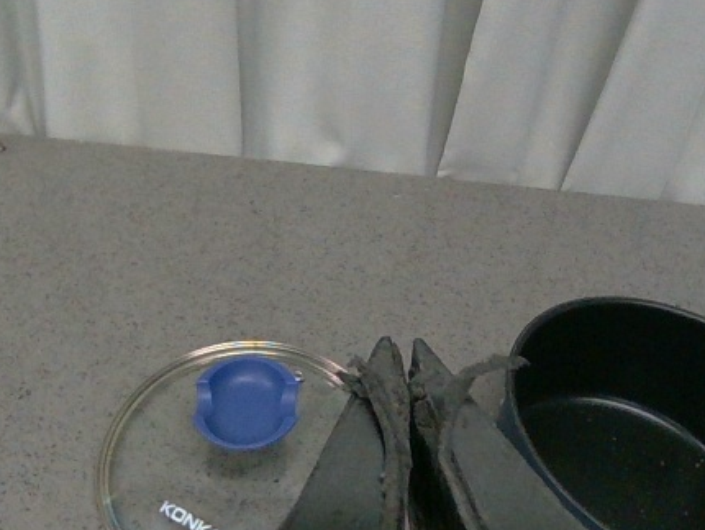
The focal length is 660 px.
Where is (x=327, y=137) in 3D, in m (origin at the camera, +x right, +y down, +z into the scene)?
(-0.025, -0.126, 0.638)

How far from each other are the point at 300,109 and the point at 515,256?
244 mm

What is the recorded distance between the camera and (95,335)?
1.486 ft

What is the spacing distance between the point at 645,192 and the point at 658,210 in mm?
24

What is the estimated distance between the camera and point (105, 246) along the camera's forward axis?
1.737ft

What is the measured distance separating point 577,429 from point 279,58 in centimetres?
40.0

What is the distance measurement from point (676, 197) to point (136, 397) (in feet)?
1.806

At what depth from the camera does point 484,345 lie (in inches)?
18.85

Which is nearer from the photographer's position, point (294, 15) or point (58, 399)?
point (58, 399)

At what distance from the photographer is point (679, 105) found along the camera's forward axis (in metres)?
0.591

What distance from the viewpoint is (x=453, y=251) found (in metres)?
0.564

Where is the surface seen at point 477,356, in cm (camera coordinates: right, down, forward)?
(8.8, 6.5, 46.9)

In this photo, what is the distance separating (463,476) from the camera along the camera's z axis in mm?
72

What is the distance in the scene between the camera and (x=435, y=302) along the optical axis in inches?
20.07

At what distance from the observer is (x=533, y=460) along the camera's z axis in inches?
12.40

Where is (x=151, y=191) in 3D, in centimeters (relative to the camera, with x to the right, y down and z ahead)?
(-18.5, -6.8, 59.5)

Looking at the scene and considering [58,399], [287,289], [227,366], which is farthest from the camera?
[287,289]

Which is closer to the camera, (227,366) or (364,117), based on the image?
(227,366)

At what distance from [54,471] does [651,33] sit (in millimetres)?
549

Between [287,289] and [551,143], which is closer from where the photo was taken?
[287,289]

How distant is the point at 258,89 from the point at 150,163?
12.9cm

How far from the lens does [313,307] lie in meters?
0.494

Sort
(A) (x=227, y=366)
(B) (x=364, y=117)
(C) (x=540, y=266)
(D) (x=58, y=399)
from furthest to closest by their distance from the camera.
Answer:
(B) (x=364, y=117) → (C) (x=540, y=266) → (D) (x=58, y=399) → (A) (x=227, y=366)
